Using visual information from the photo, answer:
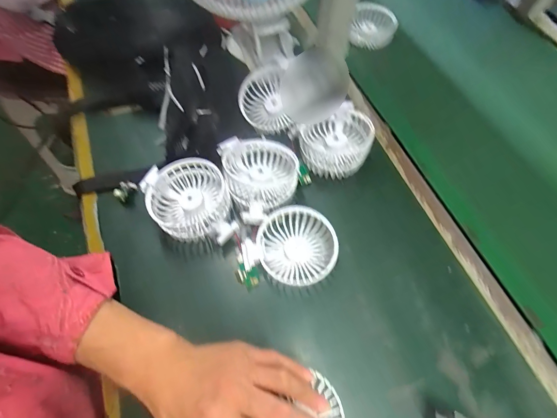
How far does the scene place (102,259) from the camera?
347 millimetres

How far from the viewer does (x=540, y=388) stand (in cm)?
30.2

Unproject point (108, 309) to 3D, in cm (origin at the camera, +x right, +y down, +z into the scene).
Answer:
(-16.0, 9.4, 29.0)

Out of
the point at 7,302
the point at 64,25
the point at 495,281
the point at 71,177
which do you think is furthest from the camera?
the point at 71,177

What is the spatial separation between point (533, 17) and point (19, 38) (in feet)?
3.45

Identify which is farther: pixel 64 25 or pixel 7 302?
pixel 64 25

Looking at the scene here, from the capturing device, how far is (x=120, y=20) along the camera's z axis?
47.4cm

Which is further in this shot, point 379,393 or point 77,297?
point 379,393

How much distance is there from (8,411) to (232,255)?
0.769 feet

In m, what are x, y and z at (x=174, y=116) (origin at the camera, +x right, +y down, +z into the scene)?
(-0.133, -0.118, 0.391)

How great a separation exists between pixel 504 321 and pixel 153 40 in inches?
23.27

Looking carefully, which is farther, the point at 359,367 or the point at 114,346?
the point at 359,367

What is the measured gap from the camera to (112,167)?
42.4 centimetres

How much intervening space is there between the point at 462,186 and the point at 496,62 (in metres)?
0.36

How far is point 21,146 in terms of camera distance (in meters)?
1.05

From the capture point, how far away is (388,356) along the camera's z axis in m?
0.32

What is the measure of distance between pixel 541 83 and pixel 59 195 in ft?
5.35

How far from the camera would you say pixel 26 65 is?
720mm

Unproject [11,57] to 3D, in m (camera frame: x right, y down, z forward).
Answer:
(-0.610, -0.345, 0.702)

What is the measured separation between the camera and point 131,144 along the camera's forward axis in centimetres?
44.4

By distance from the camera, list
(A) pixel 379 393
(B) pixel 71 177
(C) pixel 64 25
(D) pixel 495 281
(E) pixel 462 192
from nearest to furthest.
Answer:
(A) pixel 379 393 < (D) pixel 495 281 < (C) pixel 64 25 < (E) pixel 462 192 < (B) pixel 71 177

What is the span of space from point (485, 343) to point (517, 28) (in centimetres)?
84.9

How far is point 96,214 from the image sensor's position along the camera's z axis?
399 mm
